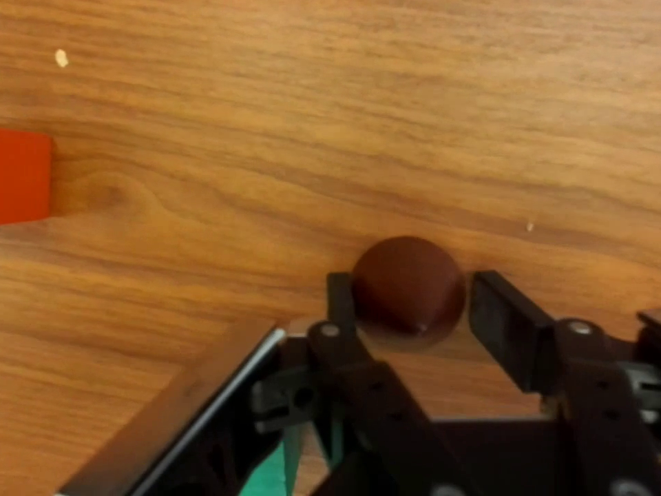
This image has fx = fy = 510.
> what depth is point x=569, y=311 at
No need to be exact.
It's about 18 cm away.
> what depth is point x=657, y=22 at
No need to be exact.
It's about 16 cm away.
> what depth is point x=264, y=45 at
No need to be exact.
It's about 18 cm away.
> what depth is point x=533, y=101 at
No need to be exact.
It's about 17 cm away.
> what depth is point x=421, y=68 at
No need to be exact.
It's about 17 cm away.
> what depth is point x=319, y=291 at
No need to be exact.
It's about 18 cm away.
